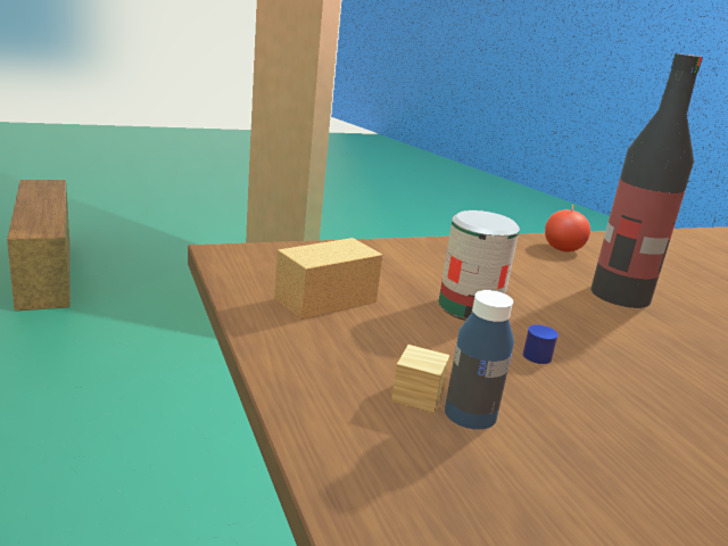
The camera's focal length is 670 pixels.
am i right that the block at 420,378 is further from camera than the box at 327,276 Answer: No.
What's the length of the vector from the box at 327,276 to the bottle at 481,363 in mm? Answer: 228 millimeters.
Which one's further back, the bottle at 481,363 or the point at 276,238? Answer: The point at 276,238.
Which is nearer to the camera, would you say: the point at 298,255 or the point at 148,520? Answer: The point at 298,255.
